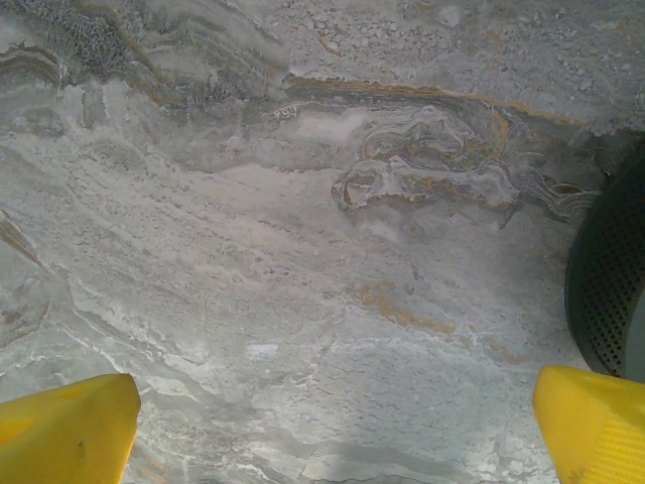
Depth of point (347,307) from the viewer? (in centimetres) 23.4 cm
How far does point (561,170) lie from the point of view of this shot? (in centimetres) 22.1 cm
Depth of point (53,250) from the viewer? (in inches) 8.6 in
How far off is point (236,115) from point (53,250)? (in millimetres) 127 mm
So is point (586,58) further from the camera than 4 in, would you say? yes
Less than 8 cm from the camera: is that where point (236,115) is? no
